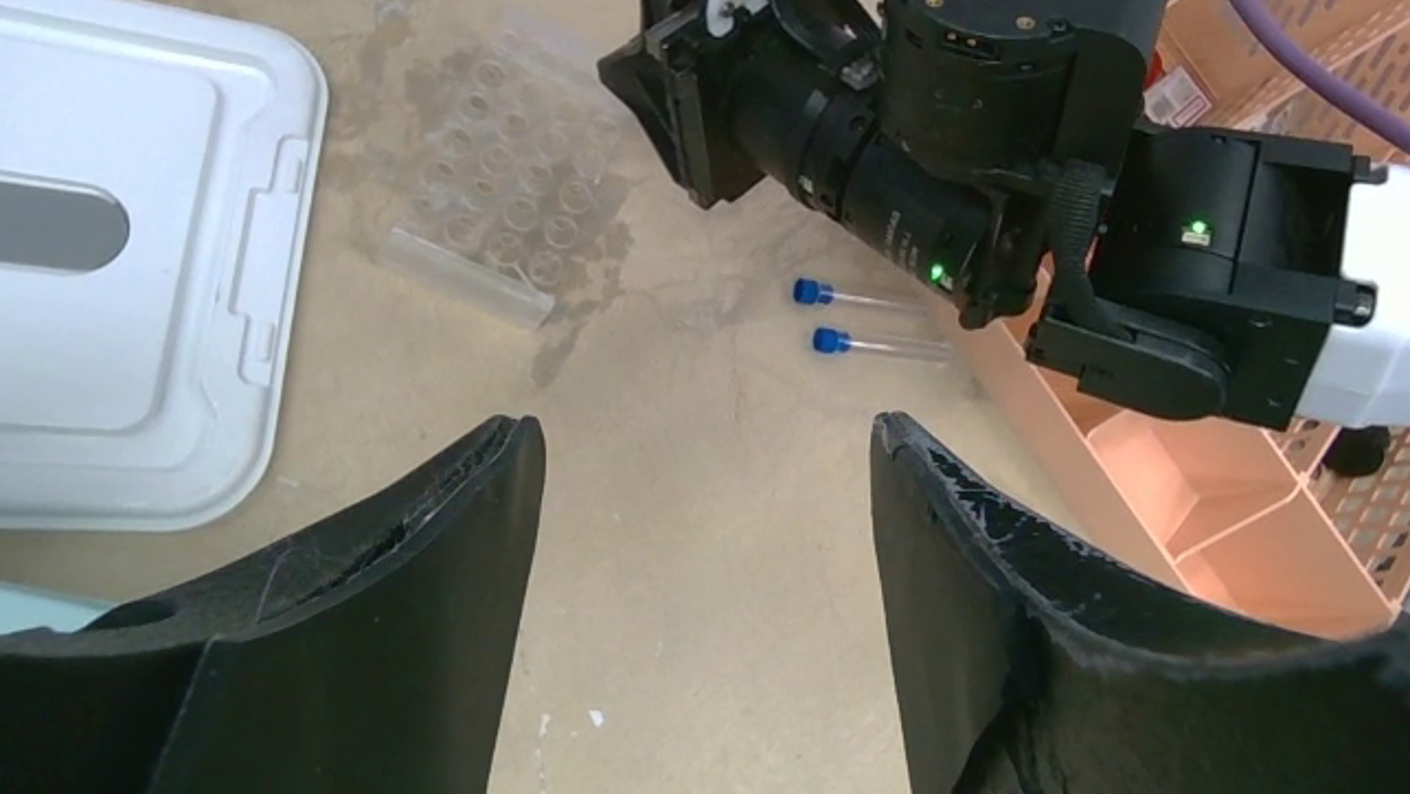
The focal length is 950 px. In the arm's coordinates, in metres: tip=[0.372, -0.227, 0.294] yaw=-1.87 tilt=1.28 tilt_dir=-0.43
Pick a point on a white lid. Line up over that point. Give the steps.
White lid: at (64, 134)
Going straight down, the gripper lands at: (460, 596)
Offset right in the picture ≈ -0.172 m
Offset up in the picture ≈ 0.161 m
Picture right, in the arm's axes = (cos(yaw), sin(yaw)) = (cos(-1.87), sin(-1.87)) = (-0.295, -0.956)
Picture up, in the arm's axes = (-sin(yaw), cos(yaw)) = (0.956, -0.295)
Move = offset right * picture right + offset up * picture up = -0.172 * (-0.295, -0.956) + 0.161 * (0.956, -0.295) = (0.205, 0.117) m
Goal = tip + move = (0.372, -0.227) + (0.205, 0.117) = (0.577, -0.110) m
Length of the move = sqrt(0.205^2 + 0.117^2) = 0.236 m
Lined up already (within 0.02 m)? 0.236 >= 0.02, so no
